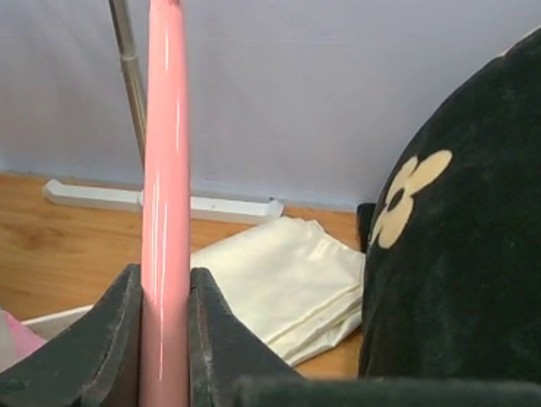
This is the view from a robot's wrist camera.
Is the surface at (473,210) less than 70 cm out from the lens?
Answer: yes
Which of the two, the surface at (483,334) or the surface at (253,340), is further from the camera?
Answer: the surface at (483,334)
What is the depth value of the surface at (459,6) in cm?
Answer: 69.9 cm
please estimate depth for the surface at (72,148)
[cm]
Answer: 92.9 cm
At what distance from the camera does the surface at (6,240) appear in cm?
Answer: 78.3 cm
